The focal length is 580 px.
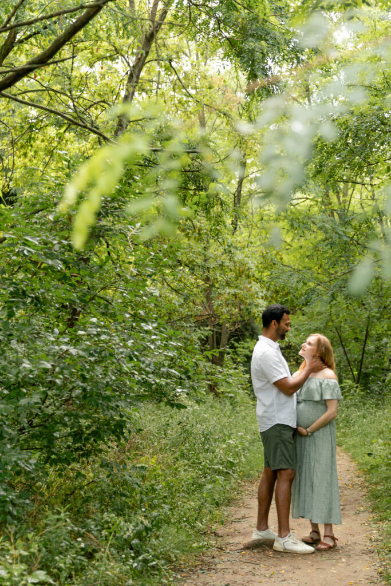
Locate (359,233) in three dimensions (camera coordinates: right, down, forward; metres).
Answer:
(2.59, -0.94, 9.20)

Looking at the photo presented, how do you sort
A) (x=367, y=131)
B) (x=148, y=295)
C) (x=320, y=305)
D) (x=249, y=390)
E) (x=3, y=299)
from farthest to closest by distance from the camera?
(x=249, y=390)
(x=320, y=305)
(x=367, y=131)
(x=148, y=295)
(x=3, y=299)

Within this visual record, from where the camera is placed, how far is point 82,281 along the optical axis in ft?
15.3

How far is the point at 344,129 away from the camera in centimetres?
825

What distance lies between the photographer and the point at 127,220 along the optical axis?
4.22 meters

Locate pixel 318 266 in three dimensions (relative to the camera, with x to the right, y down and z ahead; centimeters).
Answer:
(251, -53, 1187)

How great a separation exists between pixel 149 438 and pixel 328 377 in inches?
128

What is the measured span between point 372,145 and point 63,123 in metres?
4.59

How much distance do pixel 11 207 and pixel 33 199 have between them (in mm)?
184

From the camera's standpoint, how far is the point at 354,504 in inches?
287

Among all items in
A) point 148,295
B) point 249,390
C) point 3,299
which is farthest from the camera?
point 249,390

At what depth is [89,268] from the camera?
452 cm

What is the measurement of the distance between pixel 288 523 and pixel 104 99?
7.63 m

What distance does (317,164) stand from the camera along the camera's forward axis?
29.0 feet

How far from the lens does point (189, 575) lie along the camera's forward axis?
4.41 meters

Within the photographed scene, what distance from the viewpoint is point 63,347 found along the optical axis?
3488mm

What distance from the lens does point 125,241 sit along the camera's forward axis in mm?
4406

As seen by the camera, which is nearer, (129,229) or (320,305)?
(129,229)

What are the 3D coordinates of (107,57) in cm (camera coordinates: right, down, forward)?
(-142, -382, 941)

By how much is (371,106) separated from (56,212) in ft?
18.3

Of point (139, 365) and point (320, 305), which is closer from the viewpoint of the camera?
point (139, 365)

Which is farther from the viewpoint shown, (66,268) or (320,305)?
(320,305)

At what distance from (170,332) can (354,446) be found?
881 centimetres
